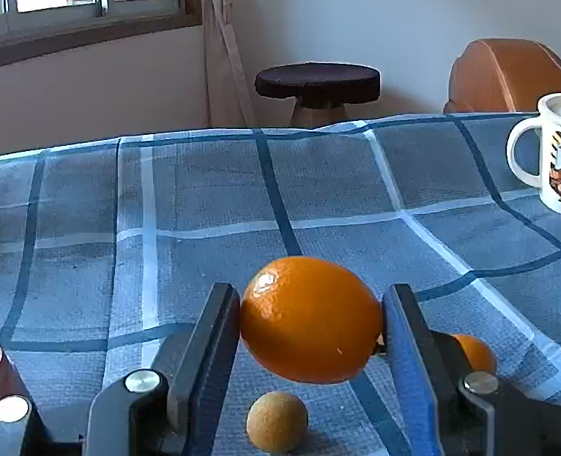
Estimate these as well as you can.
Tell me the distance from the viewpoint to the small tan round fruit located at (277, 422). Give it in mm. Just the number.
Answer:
177
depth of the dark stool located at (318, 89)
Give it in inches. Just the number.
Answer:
79.1
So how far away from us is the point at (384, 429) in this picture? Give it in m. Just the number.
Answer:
0.191
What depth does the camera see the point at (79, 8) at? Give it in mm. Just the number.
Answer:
1470
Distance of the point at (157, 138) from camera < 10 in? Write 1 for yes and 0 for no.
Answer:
0
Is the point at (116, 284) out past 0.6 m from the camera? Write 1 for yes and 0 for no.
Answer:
0
